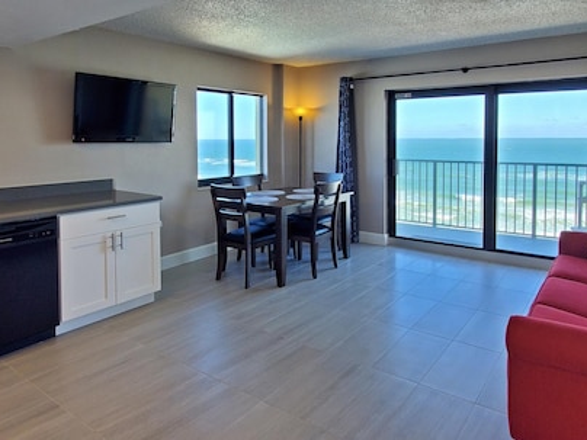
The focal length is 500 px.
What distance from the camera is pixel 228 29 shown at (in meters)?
4.46

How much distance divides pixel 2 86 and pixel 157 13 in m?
1.25

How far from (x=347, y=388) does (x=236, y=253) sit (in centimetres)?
331

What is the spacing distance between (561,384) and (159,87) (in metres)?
4.18

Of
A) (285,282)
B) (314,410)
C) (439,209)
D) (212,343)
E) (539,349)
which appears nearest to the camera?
(539,349)

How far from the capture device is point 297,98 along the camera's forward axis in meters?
6.66

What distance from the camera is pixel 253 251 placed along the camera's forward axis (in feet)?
17.4

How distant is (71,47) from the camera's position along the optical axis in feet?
13.9

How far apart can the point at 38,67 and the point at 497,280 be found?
4.28 meters

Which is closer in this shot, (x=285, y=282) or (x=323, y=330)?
(x=323, y=330)

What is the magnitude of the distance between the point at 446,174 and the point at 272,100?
92.4 inches

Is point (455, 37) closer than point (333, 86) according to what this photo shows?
Yes

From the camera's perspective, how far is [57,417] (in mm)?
2465

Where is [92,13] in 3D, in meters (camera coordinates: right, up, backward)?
(-1.15, 1.19, -2.97)

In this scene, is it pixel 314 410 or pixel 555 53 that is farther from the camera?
pixel 555 53

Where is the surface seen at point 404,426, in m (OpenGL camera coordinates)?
(0.51, -0.95, -2.28)

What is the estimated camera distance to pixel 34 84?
4.02 metres

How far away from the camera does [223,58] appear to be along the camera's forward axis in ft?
18.4

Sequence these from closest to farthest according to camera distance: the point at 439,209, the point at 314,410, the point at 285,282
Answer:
the point at 314,410 → the point at 285,282 → the point at 439,209

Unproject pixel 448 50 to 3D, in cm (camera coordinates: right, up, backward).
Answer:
(167, 183, -531)

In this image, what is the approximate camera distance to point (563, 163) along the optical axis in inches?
199

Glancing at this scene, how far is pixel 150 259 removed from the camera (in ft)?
13.1

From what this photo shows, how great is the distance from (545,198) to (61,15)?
4.83 metres
